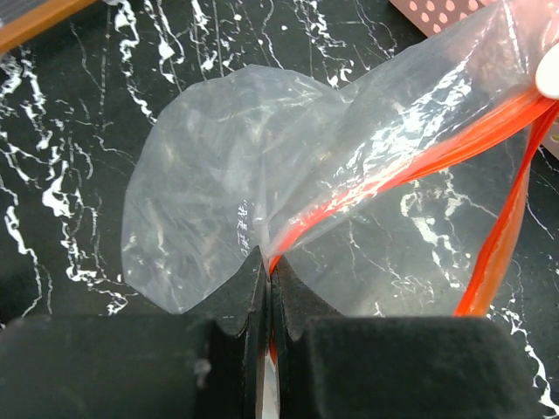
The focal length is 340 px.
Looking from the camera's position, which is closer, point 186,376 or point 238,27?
point 186,376

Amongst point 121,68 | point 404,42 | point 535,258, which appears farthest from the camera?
point 121,68

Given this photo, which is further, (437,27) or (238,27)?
(238,27)

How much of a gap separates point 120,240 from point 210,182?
0.370 feet

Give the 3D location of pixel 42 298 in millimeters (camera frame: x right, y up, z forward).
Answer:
(-229, -86, 336)

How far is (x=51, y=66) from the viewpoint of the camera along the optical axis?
358mm

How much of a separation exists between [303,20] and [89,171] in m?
0.26

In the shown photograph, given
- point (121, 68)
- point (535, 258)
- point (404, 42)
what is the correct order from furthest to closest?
point (121, 68)
point (404, 42)
point (535, 258)

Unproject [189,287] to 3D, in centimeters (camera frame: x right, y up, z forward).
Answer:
(-7.6, -6.9, 31.2)

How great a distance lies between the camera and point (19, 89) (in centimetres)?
36.0

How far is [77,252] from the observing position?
336mm

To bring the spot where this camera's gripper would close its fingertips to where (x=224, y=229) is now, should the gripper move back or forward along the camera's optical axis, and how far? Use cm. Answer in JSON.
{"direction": "forward", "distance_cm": 15.0}

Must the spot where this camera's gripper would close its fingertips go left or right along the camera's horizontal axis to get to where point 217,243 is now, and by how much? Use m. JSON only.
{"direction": "left", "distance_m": 0.048}

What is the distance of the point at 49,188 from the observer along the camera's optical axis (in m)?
0.35

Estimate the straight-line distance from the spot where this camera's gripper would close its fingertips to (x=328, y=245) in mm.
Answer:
169

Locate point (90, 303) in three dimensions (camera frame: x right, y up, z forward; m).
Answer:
(-0.178, -0.089, 0.330)

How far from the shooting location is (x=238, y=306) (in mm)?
83

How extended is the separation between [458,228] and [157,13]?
36.1 cm

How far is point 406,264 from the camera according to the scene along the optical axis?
301 mm

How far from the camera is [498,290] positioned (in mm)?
290

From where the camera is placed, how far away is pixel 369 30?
0.32m

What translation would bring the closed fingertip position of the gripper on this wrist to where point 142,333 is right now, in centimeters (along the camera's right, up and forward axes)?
(-1.1, 0.7, -11.7)

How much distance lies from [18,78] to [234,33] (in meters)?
0.24

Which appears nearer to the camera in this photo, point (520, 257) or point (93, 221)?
point (520, 257)

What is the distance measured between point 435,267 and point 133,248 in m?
0.28

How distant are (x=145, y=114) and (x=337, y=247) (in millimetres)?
228

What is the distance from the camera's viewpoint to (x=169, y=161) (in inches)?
12.58
